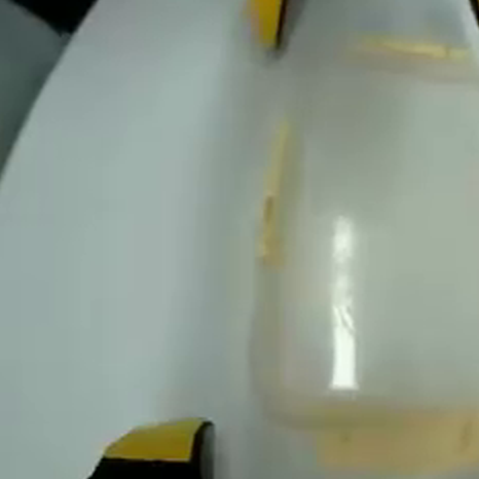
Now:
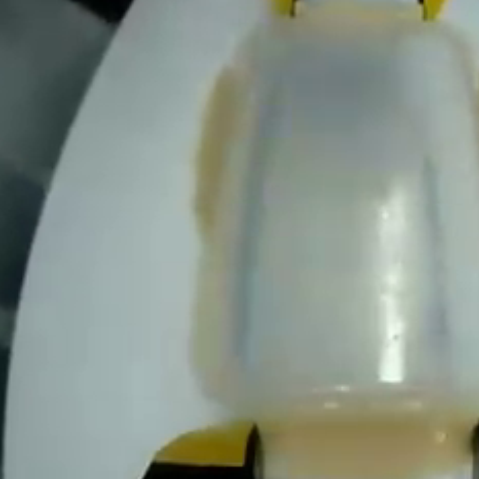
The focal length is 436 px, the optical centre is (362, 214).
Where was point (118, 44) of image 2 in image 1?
[61, 67]
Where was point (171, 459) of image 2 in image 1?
on the gripper
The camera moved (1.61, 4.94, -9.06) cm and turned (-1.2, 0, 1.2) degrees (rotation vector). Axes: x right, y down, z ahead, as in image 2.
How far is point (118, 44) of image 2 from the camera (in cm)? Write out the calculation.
Match in image 1: (61, 67)
Lens distortion: too large to triangulate
Depth by eye ~ 29.2 cm
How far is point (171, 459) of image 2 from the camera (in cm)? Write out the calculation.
Match in image 1: it moves with the camera, so can't triangulate
Depth by eye ~ 8.0 cm
